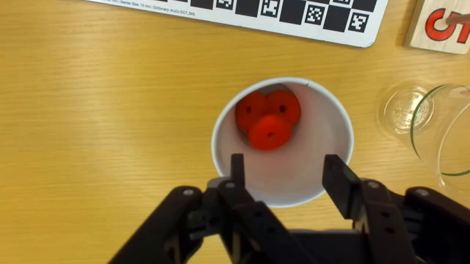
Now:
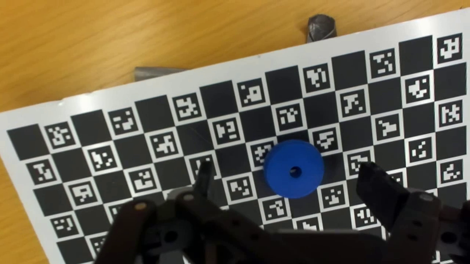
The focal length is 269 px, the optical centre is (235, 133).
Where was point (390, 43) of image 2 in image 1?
out of view
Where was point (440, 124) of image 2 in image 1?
out of view
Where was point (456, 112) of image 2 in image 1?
out of view
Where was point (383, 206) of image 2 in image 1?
on the gripper
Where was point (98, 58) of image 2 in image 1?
out of view
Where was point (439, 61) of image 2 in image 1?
out of view
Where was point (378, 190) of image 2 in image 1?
on the gripper
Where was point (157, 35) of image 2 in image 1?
out of view
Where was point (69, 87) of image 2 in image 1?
out of view
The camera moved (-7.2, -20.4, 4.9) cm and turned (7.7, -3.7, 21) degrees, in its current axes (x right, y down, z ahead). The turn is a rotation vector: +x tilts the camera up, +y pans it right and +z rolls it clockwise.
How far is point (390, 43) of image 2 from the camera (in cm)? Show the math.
Match in image 1: out of view, so can't triangulate
Depth by eye ≈ 15.8 cm
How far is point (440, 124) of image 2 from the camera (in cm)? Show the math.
Match in image 1: out of view, so can't triangulate
Depth by eye ≈ 17.1 cm
